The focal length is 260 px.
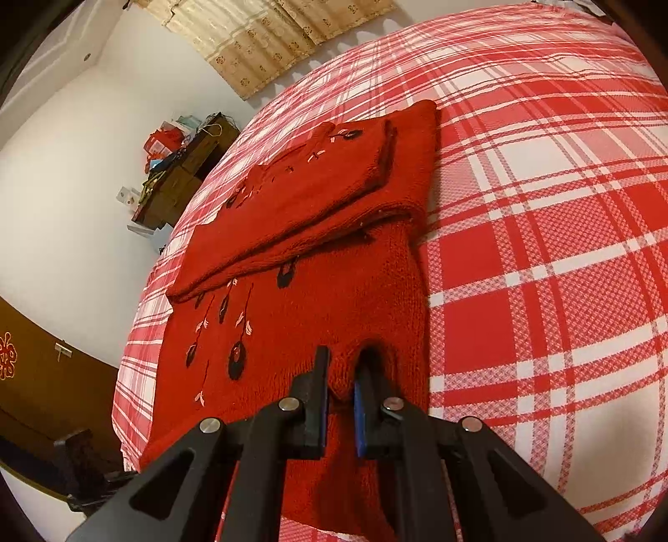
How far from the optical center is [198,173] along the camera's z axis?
1.785m

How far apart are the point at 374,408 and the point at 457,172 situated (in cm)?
15.0

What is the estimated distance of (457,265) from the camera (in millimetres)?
118

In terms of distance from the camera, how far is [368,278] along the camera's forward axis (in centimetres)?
13.8

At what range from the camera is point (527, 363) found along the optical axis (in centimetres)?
7.7

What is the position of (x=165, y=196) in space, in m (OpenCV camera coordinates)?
(-1.198, -0.631, 1.423)

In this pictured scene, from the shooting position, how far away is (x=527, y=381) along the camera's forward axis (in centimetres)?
7.4

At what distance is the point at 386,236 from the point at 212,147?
2287 millimetres

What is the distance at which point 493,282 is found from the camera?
0.102 metres

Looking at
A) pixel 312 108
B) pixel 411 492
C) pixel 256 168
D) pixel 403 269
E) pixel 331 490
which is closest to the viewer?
pixel 411 492

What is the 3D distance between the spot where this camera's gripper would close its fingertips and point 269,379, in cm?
5.2

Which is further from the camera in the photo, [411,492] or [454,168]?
[454,168]

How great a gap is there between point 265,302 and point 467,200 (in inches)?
6.18

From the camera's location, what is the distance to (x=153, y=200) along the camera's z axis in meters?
1.439

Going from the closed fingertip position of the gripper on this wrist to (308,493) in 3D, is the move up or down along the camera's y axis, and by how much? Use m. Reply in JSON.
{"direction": "down", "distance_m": 0.060}

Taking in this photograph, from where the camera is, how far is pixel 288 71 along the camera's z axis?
1.519 m

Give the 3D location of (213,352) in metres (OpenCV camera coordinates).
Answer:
(-0.109, 0.059, 0.205)

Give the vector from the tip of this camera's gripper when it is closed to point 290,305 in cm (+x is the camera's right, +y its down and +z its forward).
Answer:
(-3.2, -2.3, 4.2)

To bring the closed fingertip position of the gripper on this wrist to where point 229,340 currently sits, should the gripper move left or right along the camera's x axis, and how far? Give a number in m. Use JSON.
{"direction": "left", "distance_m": 0.090}

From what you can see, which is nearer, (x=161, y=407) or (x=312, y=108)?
(x=161, y=407)

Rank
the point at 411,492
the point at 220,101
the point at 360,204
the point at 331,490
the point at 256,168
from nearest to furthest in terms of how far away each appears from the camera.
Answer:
1. the point at 411,492
2. the point at 331,490
3. the point at 360,204
4. the point at 256,168
5. the point at 220,101

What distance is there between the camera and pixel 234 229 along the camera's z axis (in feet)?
0.914

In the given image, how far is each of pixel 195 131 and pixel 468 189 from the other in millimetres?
2519

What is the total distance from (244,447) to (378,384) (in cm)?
5.2

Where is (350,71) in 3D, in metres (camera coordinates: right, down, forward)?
(0.035, -0.559, 0.491)

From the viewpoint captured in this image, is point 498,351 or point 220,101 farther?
point 220,101
